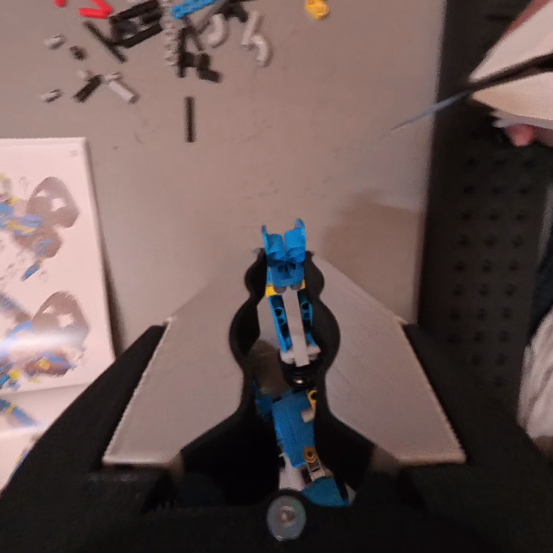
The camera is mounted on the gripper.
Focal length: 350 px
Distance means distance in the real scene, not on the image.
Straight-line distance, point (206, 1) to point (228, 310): 10.1 inches.
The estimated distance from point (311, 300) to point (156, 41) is 9.4 inches.
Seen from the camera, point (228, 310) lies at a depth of 3.9 inches.
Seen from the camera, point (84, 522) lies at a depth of 2.1 inches.
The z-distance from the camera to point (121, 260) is 11.0 inches.
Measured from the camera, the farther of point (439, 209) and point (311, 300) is point (439, 209).
